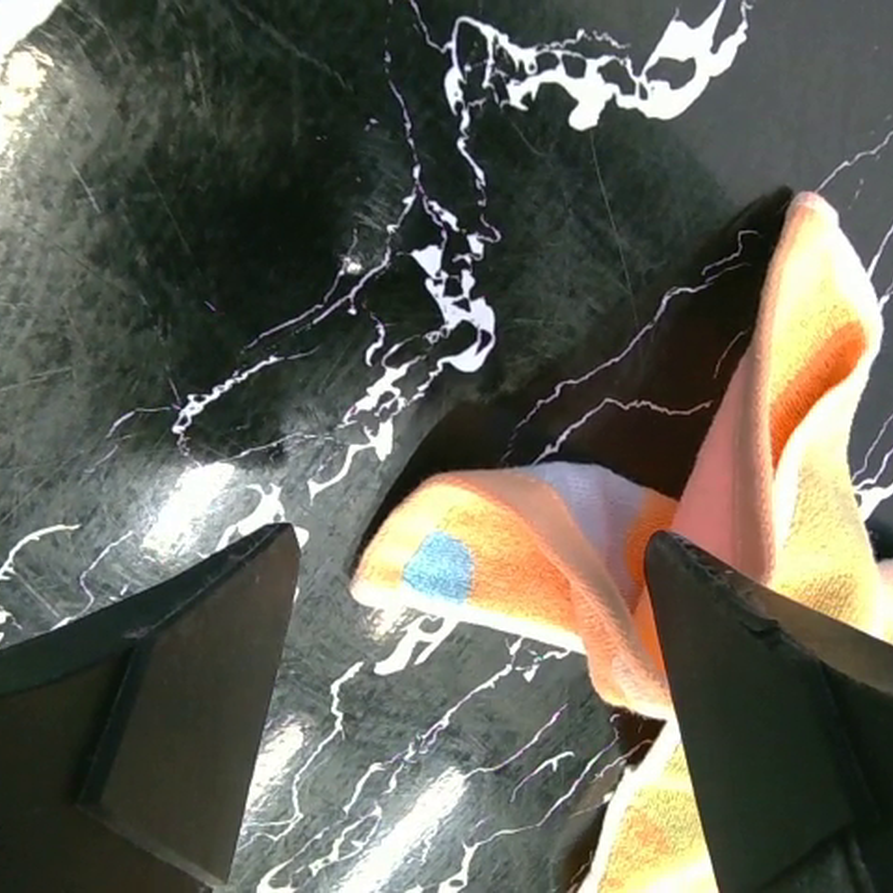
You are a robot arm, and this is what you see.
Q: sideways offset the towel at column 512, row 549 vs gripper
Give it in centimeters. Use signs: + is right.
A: 1.0
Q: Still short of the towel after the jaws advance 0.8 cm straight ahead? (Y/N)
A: Y.
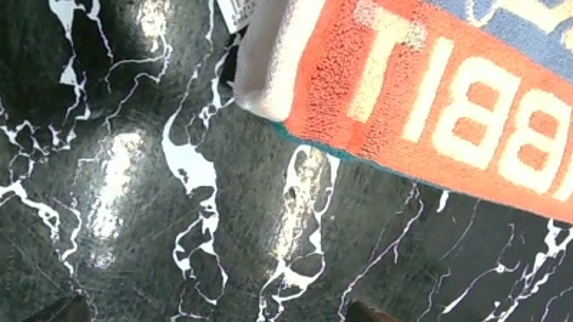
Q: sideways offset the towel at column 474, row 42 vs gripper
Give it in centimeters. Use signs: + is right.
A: 9.9
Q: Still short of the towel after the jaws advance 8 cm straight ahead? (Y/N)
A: Y.
